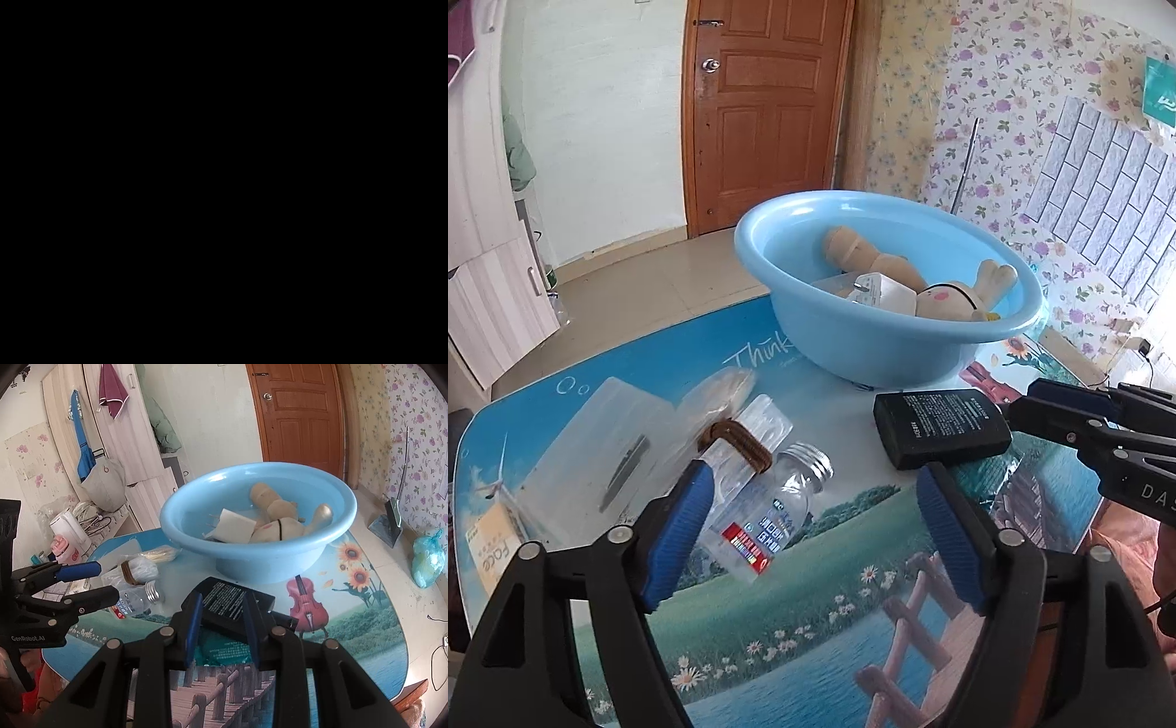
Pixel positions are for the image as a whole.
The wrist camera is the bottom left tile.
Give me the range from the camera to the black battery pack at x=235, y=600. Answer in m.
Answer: 0.18 m
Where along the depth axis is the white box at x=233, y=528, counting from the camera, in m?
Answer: 0.21 m
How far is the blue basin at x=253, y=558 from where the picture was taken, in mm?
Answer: 128 mm
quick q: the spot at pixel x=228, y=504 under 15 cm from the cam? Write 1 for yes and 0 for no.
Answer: 0
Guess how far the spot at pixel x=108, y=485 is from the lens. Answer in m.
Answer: 0.79 m
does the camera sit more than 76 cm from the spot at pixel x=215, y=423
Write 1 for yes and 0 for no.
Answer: 1
